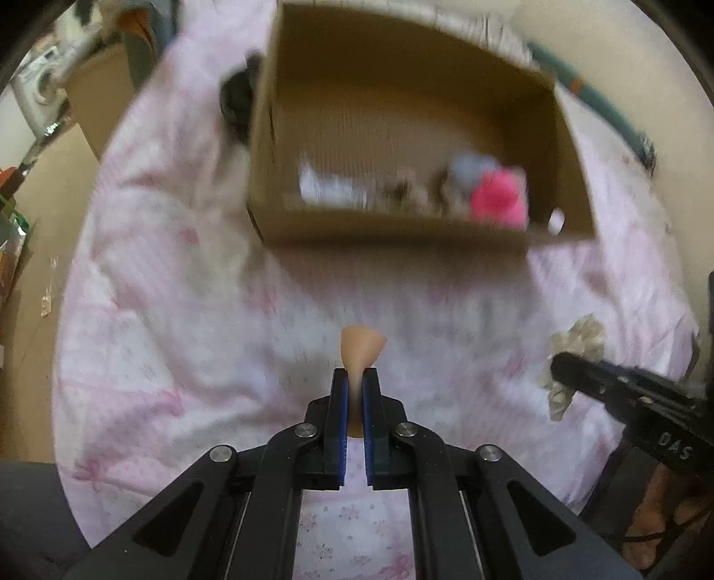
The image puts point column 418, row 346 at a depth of 18.5 cm.
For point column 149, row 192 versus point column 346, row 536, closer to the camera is point column 346, row 536.
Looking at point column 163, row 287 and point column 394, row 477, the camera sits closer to point column 394, row 477.
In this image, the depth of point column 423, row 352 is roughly 18.4 cm.
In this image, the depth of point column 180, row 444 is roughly 12.4 cm.
